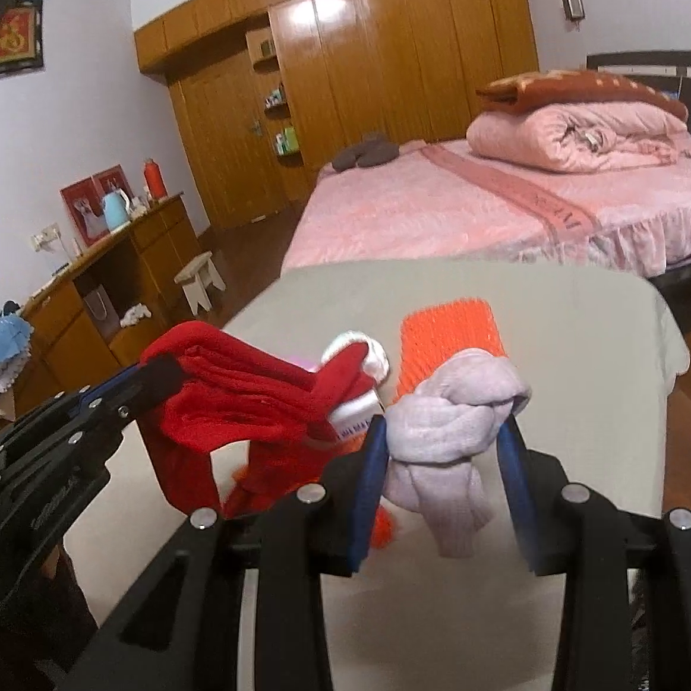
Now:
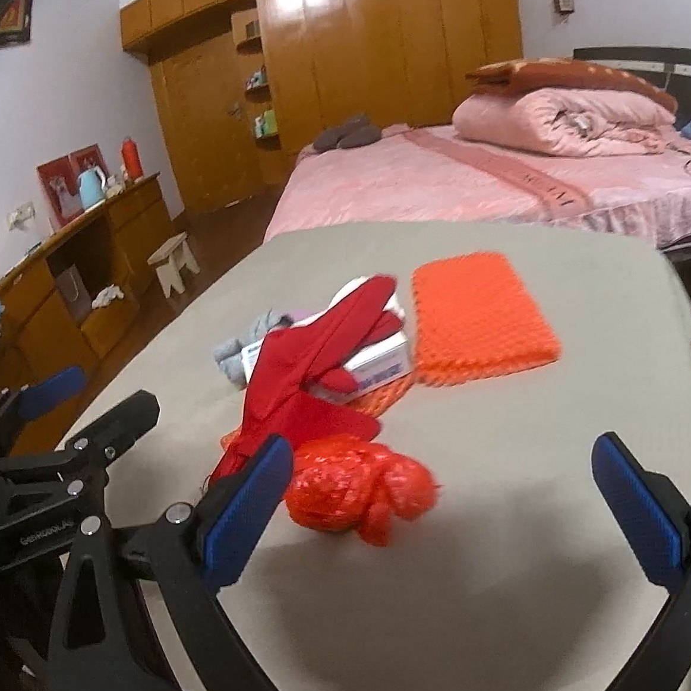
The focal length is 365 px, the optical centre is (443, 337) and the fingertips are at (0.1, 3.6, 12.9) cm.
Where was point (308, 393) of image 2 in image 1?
[299, 441]
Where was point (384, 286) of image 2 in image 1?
[358, 352]
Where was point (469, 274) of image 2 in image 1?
[451, 323]
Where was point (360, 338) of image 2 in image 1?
[338, 398]
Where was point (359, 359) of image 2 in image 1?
[339, 413]
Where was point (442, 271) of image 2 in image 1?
[428, 320]
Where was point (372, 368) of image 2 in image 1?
[351, 420]
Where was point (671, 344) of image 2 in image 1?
[646, 388]
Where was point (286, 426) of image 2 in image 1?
[282, 468]
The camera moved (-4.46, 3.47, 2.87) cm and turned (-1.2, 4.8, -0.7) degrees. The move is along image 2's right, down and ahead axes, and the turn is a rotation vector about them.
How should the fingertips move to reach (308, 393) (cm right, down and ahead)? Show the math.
Same point in image 1: (299, 441)
Lens distortion: too large to triangulate
Depth by eye ~ 19.1 cm
Right of the camera ~ -7.5 cm
Down from the camera ~ 3.1 cm
Offset = (right, down, depth) - fingertips = (-7.5, 3.1, 19.1) - (0.1, 3.6, 12.9) = (-7.6, -0.5, 6.2) cm
If I closed now, would that point be between the fingertips? no
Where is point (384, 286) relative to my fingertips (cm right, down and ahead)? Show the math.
Same point in image 1: (358, 352)
Lens distortion: small
Corrected for the turn = (358, 352) rotated by (1.2, -4.8, 0.7) degrees = (325, 343)
Parallax in x = 325 - 384 = -59 px
Pixels from centre = 325 - 443 = -118 px
Depth = (focal length * move right - pixels from centre * move ahead) / parallax = (365 * (-4.46) - (-118) * 2.87) / (-59) = (-1627.9 - (-338.66)) / (-59) = -1289.24 / (-59) = 21.9 cm
Right of the camera = (x - centre x) * depth / focal length = (384 - 443) * 21.9 / 365 = -3.5 cm
Down from the camera = (y - centre y) * depth / focal length = (286 - 337) * 21.9 / 365 = -3.1 cm
Offset = (right, down, depth) - fingertips = (-3.5, -3.1, 21.9) - (0.1, 3.6, 12.9) = (-3.6, -6.7, 9.0) cm
If I closed now, would that point be between the fingertips? no
